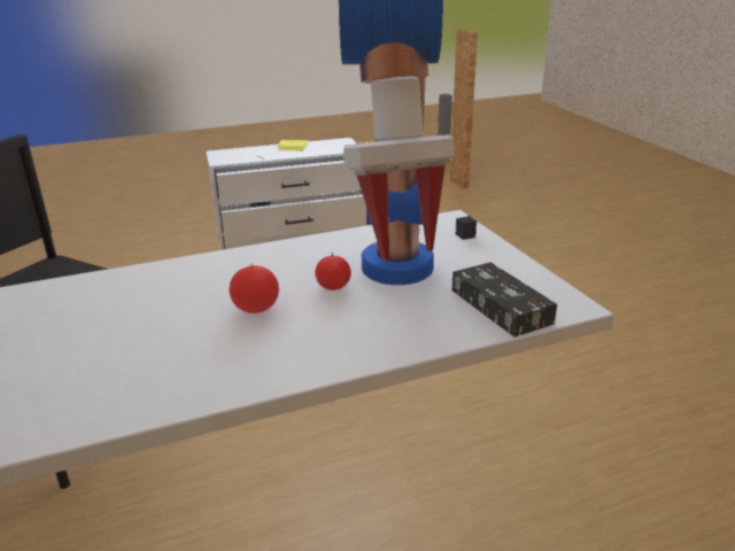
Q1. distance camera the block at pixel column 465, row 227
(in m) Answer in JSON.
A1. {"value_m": 1.32}

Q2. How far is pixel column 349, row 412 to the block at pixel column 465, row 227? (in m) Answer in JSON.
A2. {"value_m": 0.94}

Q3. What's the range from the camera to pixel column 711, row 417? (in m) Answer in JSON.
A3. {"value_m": 2.00}

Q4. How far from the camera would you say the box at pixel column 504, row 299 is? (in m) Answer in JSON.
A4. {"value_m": 1.03}

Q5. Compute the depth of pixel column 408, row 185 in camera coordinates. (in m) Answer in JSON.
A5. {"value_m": 1.09}

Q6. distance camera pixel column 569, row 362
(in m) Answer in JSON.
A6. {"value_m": 2.28}

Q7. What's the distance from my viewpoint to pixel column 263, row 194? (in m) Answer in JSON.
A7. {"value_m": 2.26}

